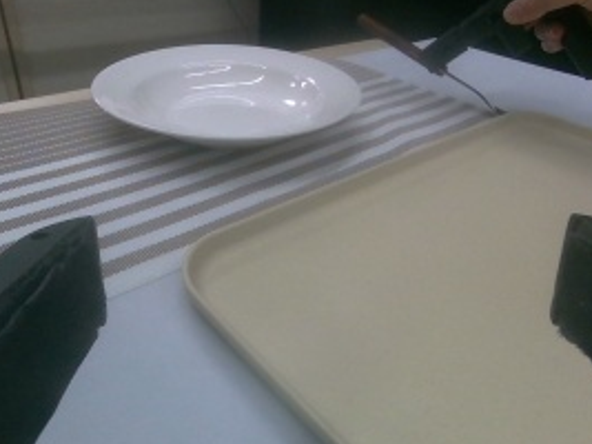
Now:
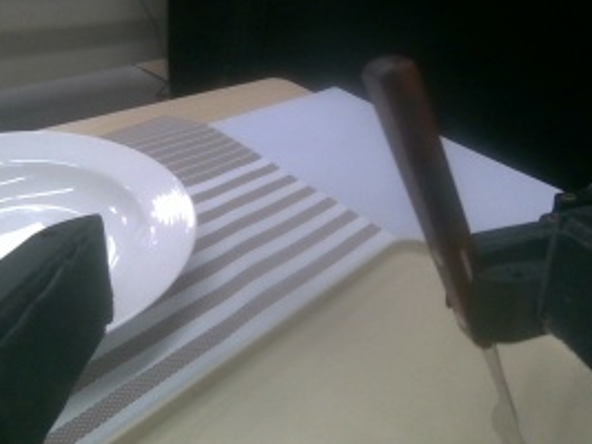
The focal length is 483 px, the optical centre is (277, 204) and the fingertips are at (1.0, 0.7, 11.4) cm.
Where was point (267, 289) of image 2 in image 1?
[411, 140]
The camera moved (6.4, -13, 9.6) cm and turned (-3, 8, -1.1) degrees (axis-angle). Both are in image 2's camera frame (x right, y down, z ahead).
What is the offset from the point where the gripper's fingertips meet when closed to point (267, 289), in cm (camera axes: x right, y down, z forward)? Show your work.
Match in image 1: (411, 140)
Lens distortion: small
Without the rotation = (411, 140) rotated by (3, -8, 1.1) degrees = (343, 118)
Shift in y = 118 - 289 = -171 px
Pixels from centre = 118 - 204 = -86 px
Depth = (focal length * move down - pixels from centre * move ahead) / shift = (483 * (-13) - (-86) * 9.6) / (-171) = (-6279 - (-825.6)) / (-171) = -5453.4 / (-171) = 31.9 cm
Right of the camera = (x - centre x) * depth / focal length = (267 - 277) * 31.9 / 483 = -0.7 cm
Down from the camera = (y - centre y) * depth / focal length = (289 - 204) * 31.9 / 483 = 5.6 cm
From the fingertips = (right, down, depth) - fingertips = (-0.7, 5.6, 31.9) - (1.0, 0.7, 11.4) = (-1.7, 4.9, 20.5) cm
Between the fingers? no
